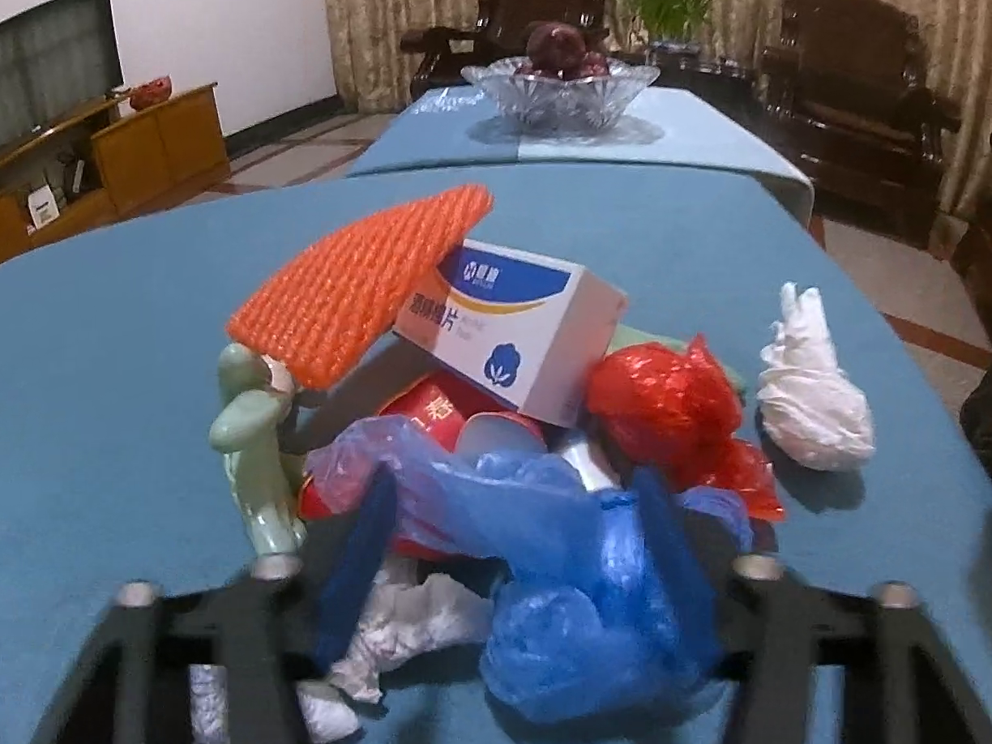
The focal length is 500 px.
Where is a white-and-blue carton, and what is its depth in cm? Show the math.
Position in the image: (522, 322)
Edges: (476, 383), (556, 258)
Size in pixels = √((556 − 476)² + (383 − 258)²) = 148 px
True size ≈ 5.5 cm
Distance = focal length × true size / size in pixels = 500 × 5.5 / 148 = 18.6 cm
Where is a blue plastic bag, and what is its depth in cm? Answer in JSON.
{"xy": [585, 636], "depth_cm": 11.4}
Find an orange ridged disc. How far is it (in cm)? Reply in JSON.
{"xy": [333, 300], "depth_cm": 18.5}
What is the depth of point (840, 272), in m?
0.334
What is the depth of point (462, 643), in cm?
14.9
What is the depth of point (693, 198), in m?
0.440
